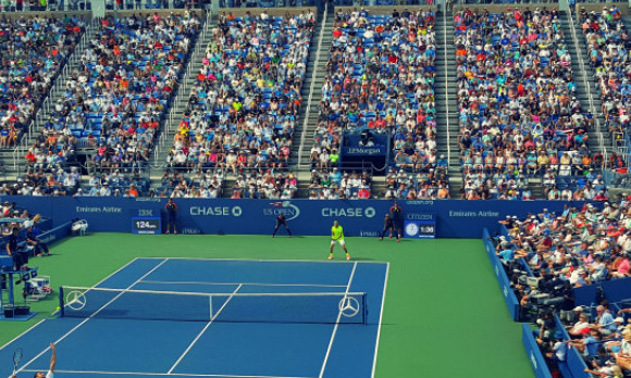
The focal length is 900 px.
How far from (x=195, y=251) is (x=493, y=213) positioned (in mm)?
12061

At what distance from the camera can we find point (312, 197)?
1568 inches

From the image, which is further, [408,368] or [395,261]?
[395,261]

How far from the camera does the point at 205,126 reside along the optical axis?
4460 centimetres

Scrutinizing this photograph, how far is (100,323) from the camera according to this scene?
24.3m

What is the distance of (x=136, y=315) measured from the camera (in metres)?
25.1

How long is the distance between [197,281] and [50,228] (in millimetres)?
11237

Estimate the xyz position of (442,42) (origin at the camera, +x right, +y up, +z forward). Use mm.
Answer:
(6965, 8041, 50338)

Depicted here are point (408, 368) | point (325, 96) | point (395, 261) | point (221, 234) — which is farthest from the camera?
point (325, 96)

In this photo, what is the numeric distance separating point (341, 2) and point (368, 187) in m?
16.7

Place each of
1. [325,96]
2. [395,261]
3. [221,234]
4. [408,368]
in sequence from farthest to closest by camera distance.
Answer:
[325,96] → [221,234] → [395,261] → [408,368]

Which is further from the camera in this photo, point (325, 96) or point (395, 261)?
point (325, 96)

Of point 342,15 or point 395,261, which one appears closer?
point 395,261

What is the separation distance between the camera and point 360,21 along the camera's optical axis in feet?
168

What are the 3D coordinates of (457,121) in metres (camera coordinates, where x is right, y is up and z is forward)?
(7.01, 3.35, 45.11)

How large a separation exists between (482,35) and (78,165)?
2238 cm

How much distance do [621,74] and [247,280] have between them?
24.6 metres

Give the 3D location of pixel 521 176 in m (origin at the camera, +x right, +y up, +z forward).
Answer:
(8.87, 0.53, 39.25)

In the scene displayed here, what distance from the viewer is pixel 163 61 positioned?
164 feet

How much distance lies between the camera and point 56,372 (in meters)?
20.2

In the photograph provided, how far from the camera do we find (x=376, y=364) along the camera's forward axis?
2082cm

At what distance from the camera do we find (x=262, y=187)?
3992 cm

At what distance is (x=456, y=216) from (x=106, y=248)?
46.4ft
